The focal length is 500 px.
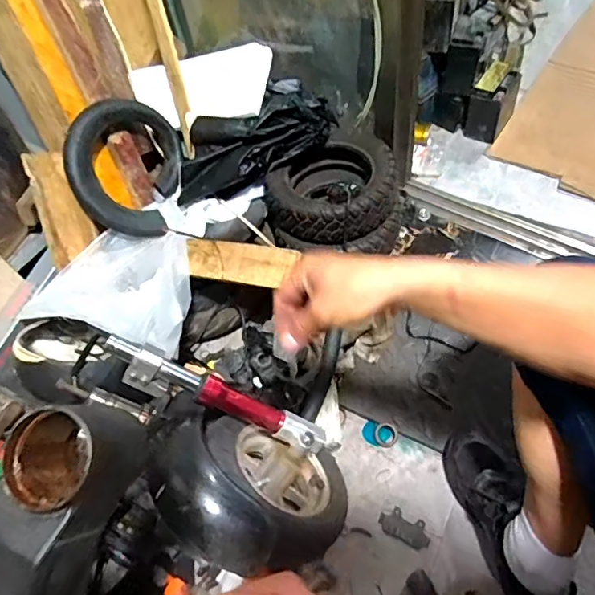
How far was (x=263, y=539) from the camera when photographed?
0.628 meters

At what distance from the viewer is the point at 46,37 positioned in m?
0.891

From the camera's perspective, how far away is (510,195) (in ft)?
3.605

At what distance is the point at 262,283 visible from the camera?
2.739 ft

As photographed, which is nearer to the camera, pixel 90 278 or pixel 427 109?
pixel 90 278

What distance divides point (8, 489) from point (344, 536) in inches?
26.48

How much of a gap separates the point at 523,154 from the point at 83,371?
3.343ft

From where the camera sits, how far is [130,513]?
715mm

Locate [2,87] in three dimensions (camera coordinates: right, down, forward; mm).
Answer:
(-607, -434, 1063)

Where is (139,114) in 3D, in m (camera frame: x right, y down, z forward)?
(-0.291, -0.339, 0.941)

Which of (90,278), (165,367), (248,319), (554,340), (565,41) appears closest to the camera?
(554,340)

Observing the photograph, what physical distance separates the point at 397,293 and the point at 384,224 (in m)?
0.554

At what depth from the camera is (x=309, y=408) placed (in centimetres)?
91.8

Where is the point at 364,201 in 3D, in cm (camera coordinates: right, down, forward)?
(12.0, -17.2, 89.5)

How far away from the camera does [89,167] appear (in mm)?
899

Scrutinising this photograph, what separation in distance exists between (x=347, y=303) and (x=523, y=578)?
1.649 feet

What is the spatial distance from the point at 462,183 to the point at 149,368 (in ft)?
2.638

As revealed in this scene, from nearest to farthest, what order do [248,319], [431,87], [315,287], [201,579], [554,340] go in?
1. [554,340]
2. [315,287]
3. [201,579]
4. [248,319]
5. [431,87]

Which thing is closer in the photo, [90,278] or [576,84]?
[90,278]

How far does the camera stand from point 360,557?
79.7 centimetres

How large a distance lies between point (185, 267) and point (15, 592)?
697mm

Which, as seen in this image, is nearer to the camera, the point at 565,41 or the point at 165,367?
the point at 165,367

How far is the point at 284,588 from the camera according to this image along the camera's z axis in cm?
28.9
